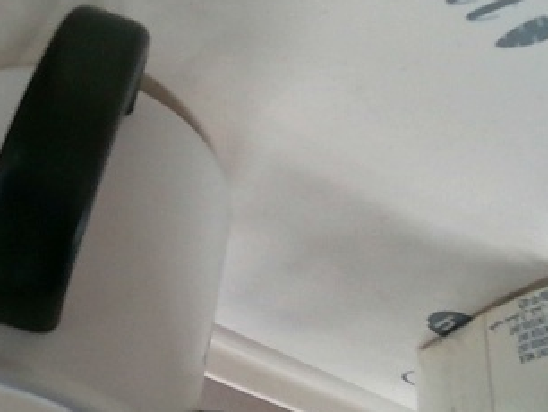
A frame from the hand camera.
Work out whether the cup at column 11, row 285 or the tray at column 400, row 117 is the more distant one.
the tray
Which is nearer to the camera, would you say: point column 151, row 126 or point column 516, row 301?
Point column 151, row 126, by the look of it.
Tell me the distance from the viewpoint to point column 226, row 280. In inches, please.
The camera is 9.5 inches from point column 226, row 280.
